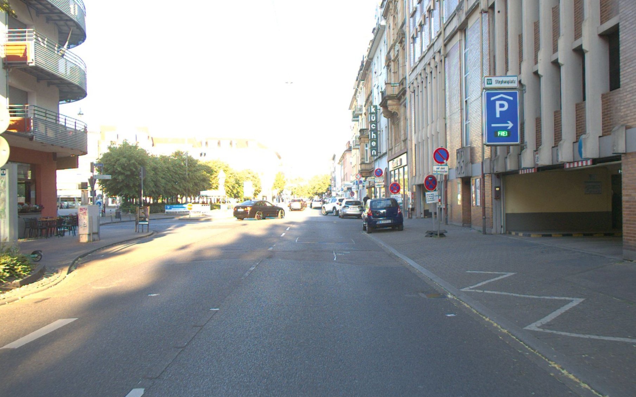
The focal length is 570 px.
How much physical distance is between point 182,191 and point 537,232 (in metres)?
65.2

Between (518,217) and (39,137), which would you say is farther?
(39,137)

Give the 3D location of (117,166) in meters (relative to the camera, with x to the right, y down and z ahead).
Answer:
(-19.56, -2.95, 56.01)

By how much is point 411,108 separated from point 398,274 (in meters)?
27.6

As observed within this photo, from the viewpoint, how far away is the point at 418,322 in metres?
7.26

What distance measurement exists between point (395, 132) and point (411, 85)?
28.8ft

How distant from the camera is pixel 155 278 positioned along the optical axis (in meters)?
11.8

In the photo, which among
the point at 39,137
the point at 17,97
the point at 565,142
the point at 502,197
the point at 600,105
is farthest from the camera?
the point at 17,97

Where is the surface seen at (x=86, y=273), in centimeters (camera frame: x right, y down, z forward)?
(-536, 166, 1326)

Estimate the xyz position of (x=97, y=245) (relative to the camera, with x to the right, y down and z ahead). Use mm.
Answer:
(-8125, 1650, 21179)

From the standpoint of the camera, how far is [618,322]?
22.4ft

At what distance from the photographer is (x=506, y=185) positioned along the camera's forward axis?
20.9m

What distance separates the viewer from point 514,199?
2115cm

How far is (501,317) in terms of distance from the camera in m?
7.55

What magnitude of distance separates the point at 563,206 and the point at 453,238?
4767 mm

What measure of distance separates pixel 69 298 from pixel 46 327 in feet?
7.91

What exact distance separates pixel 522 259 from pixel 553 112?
15.5 ft

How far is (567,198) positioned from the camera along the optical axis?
2118 cm

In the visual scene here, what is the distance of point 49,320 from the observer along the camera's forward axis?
789 cm

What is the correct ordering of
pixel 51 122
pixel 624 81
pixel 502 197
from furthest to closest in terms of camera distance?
pixel 51 122
pixel 502 197
pixel 624 81

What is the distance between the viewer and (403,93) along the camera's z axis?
133 feet

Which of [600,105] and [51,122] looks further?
[51,122]

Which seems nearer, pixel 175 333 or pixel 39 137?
pixel 175 333
